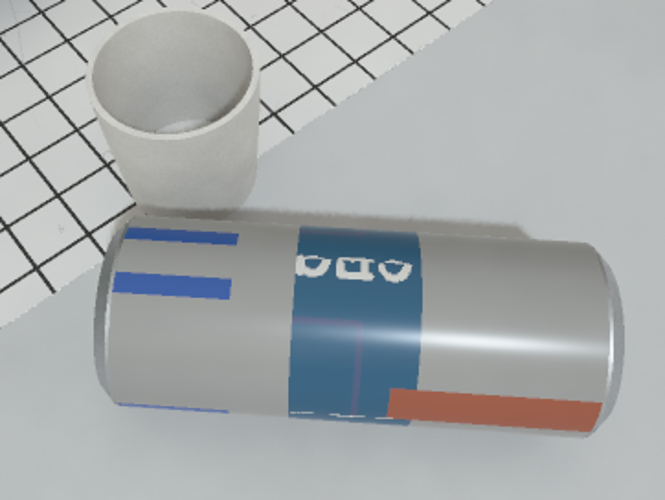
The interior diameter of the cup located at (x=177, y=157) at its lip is 1.9 inches.
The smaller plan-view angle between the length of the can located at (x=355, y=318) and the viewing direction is 89°.
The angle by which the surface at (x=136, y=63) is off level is 87°.
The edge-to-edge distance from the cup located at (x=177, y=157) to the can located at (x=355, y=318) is 0.5 inches.
